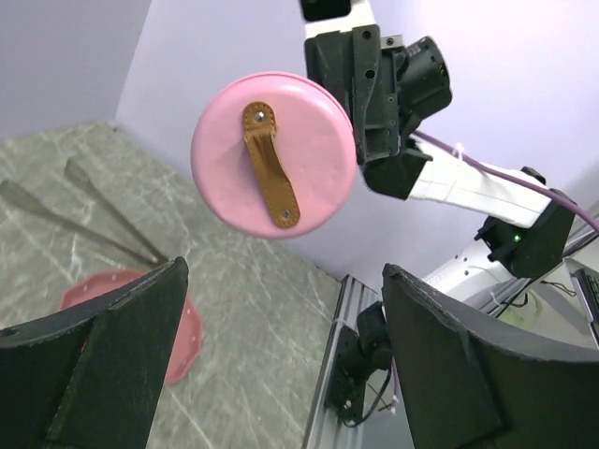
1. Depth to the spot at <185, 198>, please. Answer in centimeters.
Approximately 81.4 cm.
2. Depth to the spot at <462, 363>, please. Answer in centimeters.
Approximately 7.6 cm.
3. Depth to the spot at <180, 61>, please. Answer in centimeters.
Approximately 81.7 cm.
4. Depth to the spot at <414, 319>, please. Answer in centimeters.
Approximately 10.7 cm.
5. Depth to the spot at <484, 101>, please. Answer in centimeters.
Approximately 71.6 cm.
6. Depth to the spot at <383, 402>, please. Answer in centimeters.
Approximately 66.0 cm.
